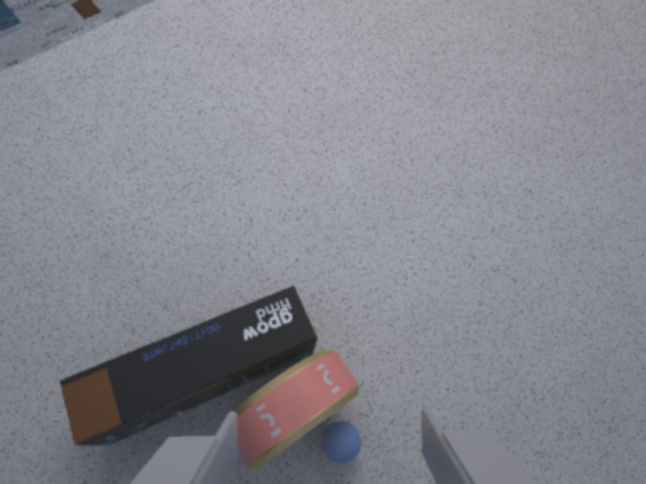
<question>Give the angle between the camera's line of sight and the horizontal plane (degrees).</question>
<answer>66</answer>
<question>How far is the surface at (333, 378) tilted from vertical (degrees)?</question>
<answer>51</answer>
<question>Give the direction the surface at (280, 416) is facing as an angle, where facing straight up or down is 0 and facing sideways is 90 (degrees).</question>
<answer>15</answer>
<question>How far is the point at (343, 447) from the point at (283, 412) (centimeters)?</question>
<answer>7</answer>
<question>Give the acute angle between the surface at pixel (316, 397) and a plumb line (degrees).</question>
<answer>74</answer>
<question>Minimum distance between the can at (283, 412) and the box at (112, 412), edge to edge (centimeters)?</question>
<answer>1</answer>
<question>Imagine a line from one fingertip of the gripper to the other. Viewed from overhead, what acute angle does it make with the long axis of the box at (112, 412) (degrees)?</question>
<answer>24</answer>
